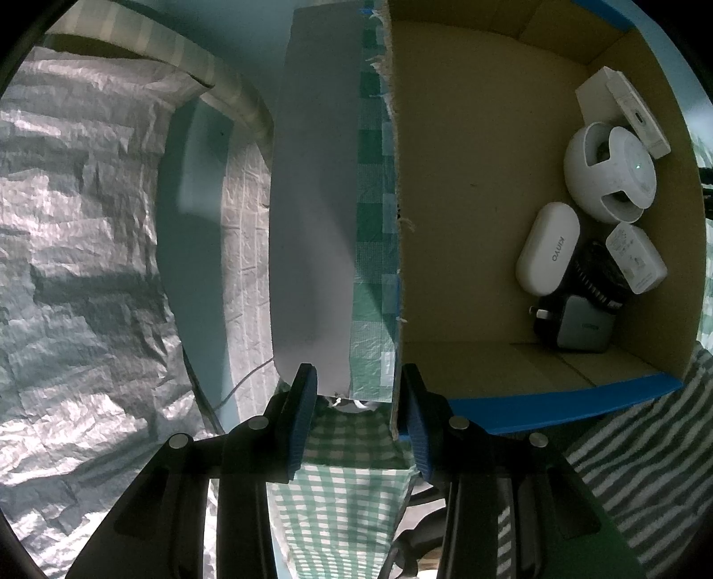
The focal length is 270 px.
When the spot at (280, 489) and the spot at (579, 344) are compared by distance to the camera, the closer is the spot at (579, 344).
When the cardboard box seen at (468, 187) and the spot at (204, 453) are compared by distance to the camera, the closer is the spot at (204, 453).
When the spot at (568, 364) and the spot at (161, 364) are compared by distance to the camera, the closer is the spot at (568, 364).
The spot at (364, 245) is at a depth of 0.196 meters.
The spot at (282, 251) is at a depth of 0.204 meters.
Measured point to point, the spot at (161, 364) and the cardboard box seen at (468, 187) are 0.335 meters apart.
